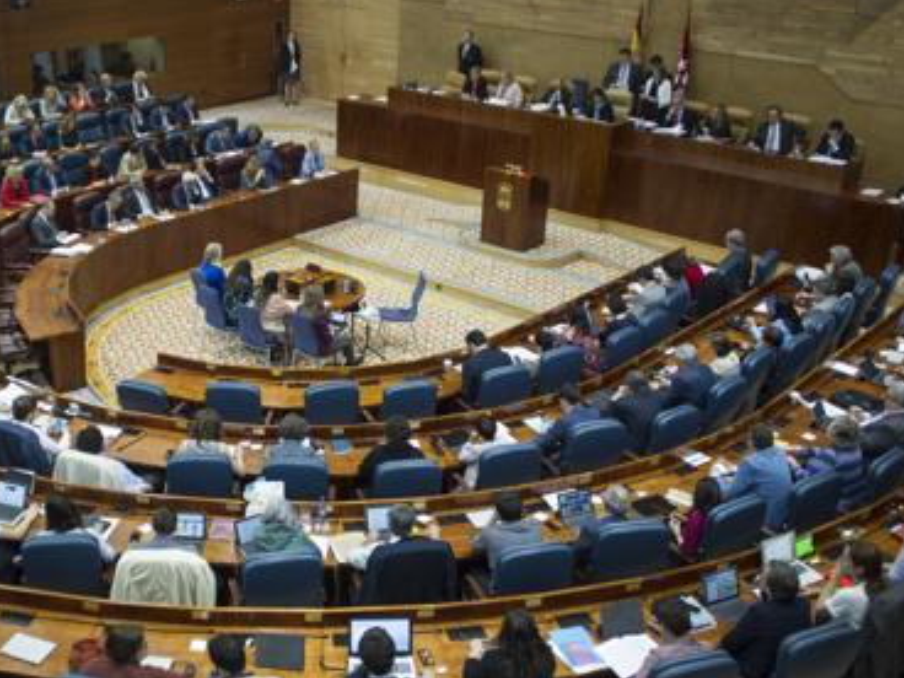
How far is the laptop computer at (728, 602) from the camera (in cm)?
652.7
